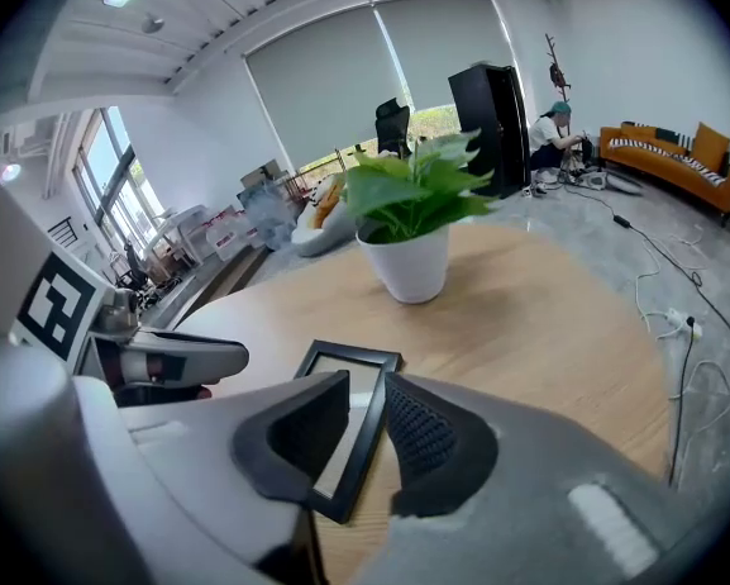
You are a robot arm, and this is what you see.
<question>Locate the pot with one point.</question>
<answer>(405, 262)</answer>
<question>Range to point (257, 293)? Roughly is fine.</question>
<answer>Roughly 414 millimeters from the viewpoint.</answer>
